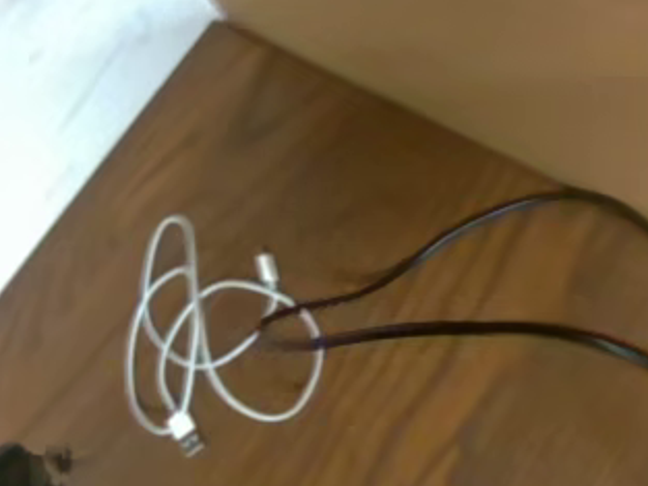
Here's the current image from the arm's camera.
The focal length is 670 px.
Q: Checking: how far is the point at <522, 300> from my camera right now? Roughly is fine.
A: Around 0.36 m.
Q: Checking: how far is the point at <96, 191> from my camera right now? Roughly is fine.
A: Around 0.51 m.
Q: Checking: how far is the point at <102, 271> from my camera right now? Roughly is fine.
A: Around 0.48 m.
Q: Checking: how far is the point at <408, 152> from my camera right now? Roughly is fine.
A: Around 0.42 m.
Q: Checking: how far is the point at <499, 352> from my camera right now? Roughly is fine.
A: Around 0.36 m.
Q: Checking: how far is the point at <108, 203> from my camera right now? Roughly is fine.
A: Around 0.50 m.
